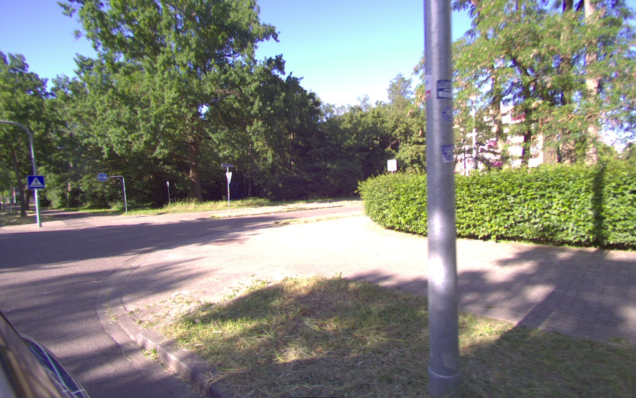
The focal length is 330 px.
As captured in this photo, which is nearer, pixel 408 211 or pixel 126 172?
pixel 408 211

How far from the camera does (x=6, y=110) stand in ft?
79.7

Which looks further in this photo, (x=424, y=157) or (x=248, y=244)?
(x=424, y=157)

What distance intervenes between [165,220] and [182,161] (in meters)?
15.6

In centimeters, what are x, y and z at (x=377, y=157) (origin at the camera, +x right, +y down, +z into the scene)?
(924, -562, 4773)

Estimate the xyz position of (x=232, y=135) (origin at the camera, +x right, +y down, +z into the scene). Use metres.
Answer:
(-6.28, -4.72, 25.86)

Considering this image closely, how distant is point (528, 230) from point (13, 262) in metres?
11.7

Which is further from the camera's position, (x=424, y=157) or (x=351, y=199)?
(x=424, y=157)

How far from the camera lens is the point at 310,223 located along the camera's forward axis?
1421 cm

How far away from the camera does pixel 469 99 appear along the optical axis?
1.88 m

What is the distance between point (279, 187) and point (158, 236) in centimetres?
2479

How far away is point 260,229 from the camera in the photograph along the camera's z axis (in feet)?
44.4

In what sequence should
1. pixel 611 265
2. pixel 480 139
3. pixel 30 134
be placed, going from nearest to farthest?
pixel 611 265 < pixel 30 134 < pixel 480 139

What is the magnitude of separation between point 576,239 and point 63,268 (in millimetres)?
10299

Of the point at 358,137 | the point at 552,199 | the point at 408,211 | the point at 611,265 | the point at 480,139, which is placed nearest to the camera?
the point at 611,265

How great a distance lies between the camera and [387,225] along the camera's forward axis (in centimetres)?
955

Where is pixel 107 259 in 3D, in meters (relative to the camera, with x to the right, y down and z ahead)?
(-5.10, 1.50, 8.20)

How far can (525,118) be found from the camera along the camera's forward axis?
12.3 meters

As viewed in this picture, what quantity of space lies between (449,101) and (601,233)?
5.78 metres

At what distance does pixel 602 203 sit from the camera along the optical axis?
5505 millimetres

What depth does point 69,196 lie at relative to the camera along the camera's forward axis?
45.8 metres

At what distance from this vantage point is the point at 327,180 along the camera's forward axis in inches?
1410

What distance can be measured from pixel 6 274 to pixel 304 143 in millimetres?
35558
